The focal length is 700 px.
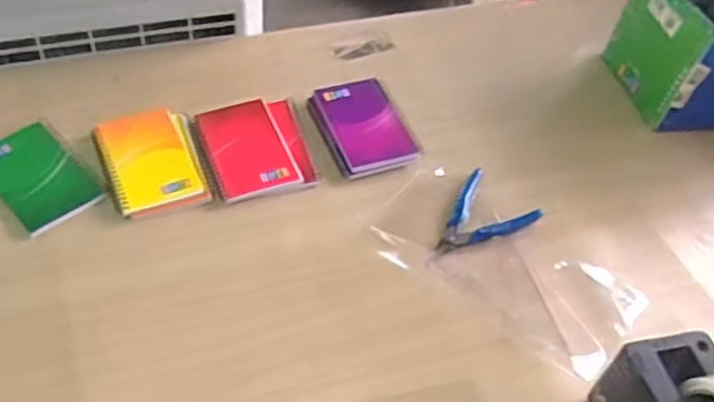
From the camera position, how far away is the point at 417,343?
626mm

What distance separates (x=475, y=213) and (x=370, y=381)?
236 millimetres

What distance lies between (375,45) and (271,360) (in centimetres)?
48.6

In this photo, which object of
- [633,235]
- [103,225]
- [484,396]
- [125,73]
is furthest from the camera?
[125,73]

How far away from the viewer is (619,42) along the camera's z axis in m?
0.921

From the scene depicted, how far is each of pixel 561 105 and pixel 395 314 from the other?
1.249ft

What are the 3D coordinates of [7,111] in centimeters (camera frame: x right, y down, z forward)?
(-39.1, -10.0, 77.8)

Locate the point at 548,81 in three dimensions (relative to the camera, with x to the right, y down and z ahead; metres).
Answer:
(0.247, -0.154, 0.896)

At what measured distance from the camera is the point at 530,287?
68.4 centimetres

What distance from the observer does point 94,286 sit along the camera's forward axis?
0.631 metres

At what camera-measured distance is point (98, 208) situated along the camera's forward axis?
69.2 centimetres

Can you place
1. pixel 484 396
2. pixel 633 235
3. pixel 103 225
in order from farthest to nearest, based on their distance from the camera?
1. pixel 633 235
2. pixel 103 225
3. pixel 484 396

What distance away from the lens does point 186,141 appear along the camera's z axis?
75.8cm

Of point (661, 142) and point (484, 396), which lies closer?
point (484, 396)

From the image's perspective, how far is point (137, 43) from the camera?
34.47 inches

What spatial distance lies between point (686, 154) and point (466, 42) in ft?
1.030

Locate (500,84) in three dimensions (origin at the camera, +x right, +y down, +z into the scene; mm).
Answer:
(183, -149, 888)

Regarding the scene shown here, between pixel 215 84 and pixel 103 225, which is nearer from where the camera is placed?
pixel 103 225

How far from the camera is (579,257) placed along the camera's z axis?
2.379ft

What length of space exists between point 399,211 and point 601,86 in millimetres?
361

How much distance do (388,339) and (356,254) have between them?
9.9 cm

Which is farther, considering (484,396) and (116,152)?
(116,152)

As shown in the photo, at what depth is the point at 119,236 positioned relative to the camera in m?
0.672
